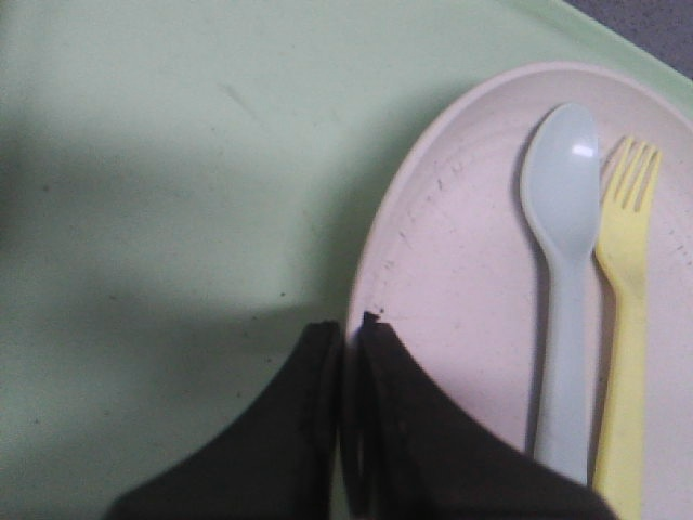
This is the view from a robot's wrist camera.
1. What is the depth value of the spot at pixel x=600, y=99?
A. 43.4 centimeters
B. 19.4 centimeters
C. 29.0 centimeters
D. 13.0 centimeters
B
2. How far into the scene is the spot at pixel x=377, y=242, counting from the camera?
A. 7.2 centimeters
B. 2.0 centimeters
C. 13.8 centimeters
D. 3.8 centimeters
C
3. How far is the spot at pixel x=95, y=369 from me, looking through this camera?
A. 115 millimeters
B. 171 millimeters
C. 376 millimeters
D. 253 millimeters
A
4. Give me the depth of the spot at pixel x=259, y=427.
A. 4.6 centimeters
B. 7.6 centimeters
B
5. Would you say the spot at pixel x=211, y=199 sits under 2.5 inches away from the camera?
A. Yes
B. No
B
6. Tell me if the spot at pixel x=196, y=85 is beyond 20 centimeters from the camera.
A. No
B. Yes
A
